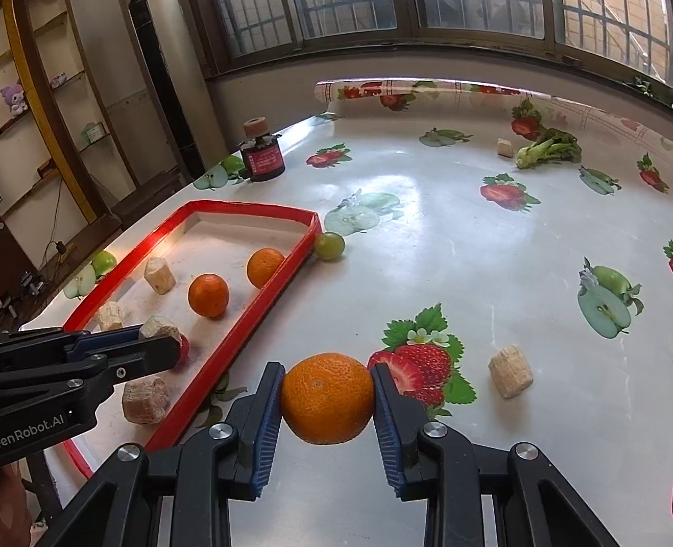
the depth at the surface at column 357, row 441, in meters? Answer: 0.168 meters
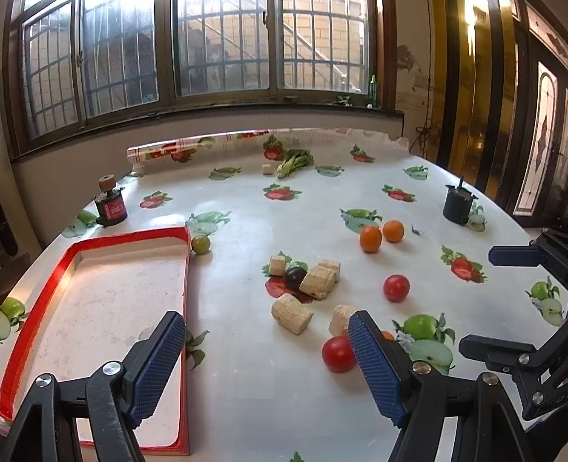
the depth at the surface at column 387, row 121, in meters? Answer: 1.409 meters
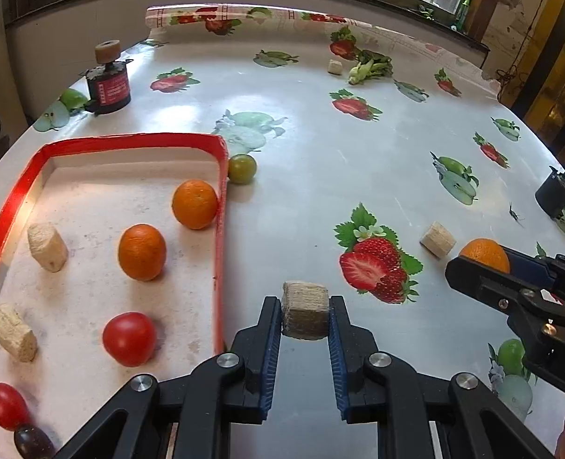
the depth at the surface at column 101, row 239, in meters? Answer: 0.194 meters
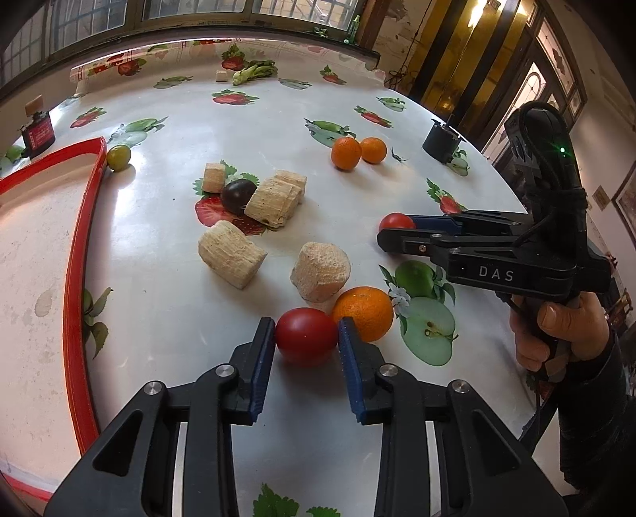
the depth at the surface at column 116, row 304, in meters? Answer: 0.117 meters
